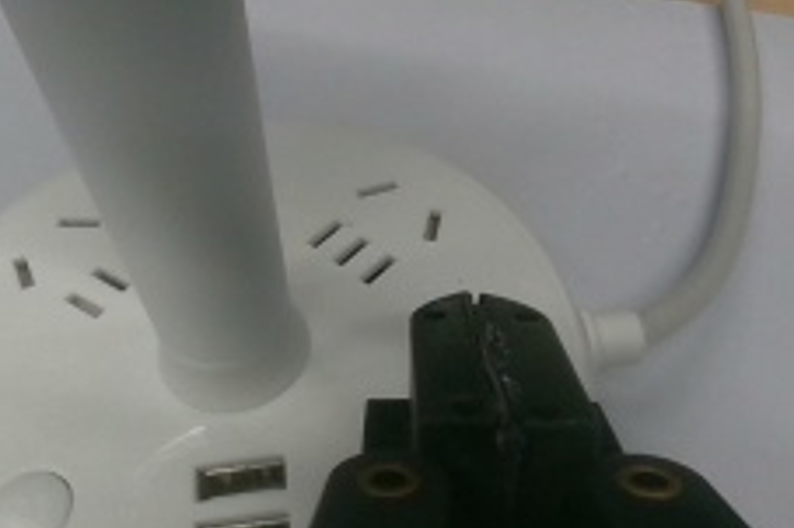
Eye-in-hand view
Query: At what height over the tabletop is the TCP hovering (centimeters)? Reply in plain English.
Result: The tool tip's height over the tabletop is 3.9 cm.
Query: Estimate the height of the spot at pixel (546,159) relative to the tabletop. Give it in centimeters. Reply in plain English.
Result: Measured up from the tabletop, the spot at pixel (546,159) is at 0.0 cm.
